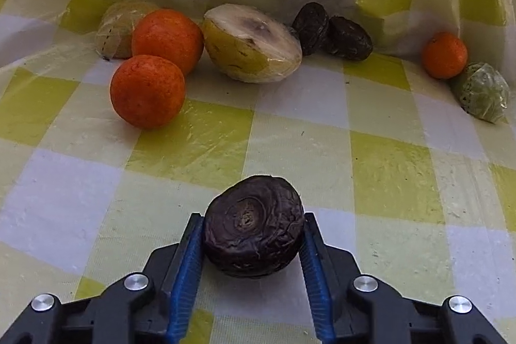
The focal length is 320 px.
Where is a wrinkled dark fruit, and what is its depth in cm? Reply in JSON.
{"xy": [254, 227], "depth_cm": 11.0}
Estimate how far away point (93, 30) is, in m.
0.217
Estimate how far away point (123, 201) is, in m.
0.137
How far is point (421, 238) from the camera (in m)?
0.144
